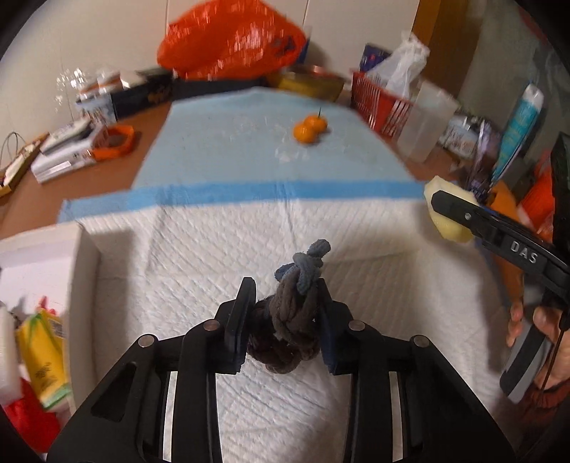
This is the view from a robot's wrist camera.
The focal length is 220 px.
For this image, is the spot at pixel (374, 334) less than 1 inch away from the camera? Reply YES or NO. NO
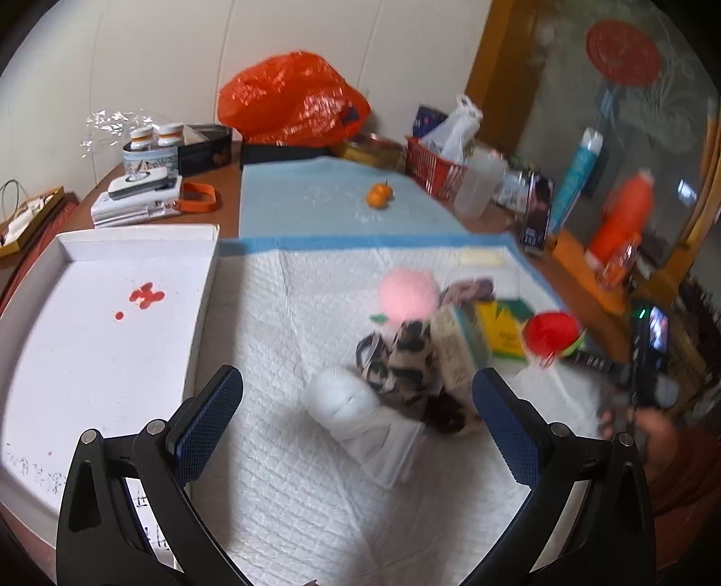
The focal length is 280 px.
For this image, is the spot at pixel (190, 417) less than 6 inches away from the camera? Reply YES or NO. YES
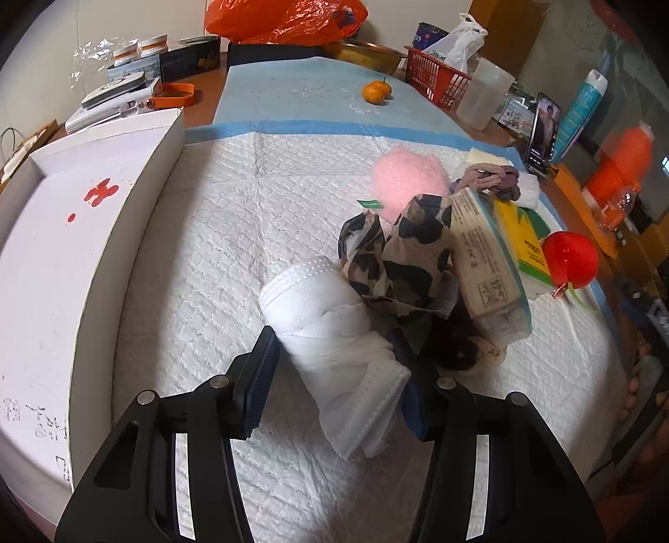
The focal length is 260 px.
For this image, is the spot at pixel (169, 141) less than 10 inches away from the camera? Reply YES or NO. YES
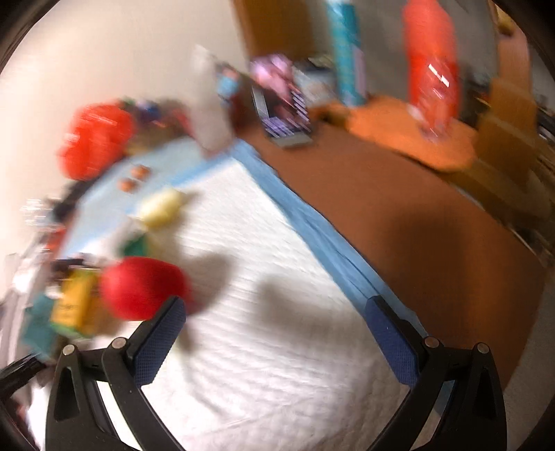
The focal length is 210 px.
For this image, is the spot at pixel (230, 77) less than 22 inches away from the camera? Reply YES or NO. YES
